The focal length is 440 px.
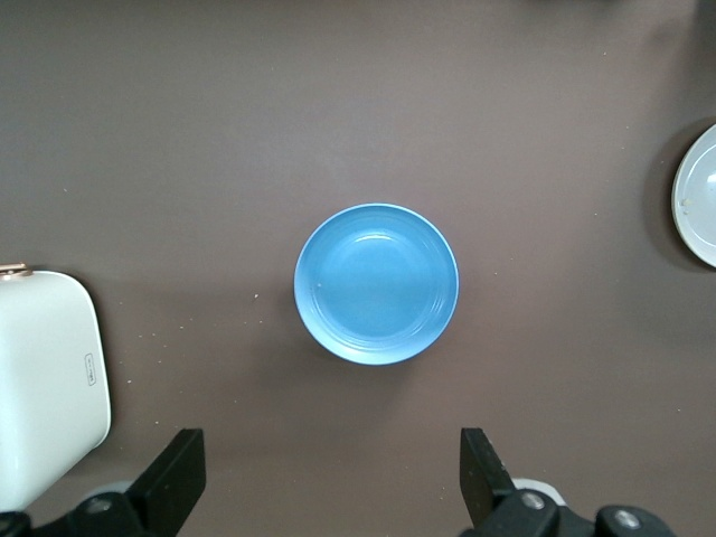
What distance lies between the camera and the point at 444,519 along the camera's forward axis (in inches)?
23.60

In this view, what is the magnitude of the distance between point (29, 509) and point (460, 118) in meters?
0.75

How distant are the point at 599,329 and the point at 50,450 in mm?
651

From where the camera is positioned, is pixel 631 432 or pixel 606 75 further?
pixel 631 432

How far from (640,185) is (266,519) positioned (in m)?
0.66

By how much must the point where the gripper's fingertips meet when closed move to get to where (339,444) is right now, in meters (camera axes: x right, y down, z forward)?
(-0.019, 0.167, 0.413)

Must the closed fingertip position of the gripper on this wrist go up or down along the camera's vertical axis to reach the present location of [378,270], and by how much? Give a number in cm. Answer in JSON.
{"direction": "up", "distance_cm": 6.6}

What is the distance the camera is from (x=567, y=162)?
1.764ft

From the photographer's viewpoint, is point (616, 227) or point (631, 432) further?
point (631, 432)

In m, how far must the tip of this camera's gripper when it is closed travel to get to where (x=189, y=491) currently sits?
0.05

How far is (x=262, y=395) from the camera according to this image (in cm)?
56.3

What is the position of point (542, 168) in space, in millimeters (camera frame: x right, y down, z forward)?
(224, -130, 537)

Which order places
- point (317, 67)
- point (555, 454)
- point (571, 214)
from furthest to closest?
point (555, 454), point (571, 214), point (317, 67)

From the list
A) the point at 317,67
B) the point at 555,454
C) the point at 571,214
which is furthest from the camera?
the point at 555,454

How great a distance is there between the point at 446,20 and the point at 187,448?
537 mm

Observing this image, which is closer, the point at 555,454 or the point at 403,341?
the point at 403,341

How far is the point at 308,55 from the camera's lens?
20.00 inches

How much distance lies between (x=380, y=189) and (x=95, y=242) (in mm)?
355

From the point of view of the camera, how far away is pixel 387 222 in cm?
52.3

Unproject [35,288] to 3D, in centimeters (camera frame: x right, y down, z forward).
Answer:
(-35.0, 1.6, 46.0)

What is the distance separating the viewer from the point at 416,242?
0.53 meters

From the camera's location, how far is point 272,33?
0.50 metres

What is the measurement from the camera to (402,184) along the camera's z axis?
0.53 metres

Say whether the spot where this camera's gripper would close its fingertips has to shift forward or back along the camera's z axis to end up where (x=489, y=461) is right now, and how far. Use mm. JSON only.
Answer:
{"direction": "back", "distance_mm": 40}

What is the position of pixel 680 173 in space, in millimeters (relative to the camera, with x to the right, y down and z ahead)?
(395, -123, 532)

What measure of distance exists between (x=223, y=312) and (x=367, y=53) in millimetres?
361

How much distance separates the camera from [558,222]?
21.56 inches
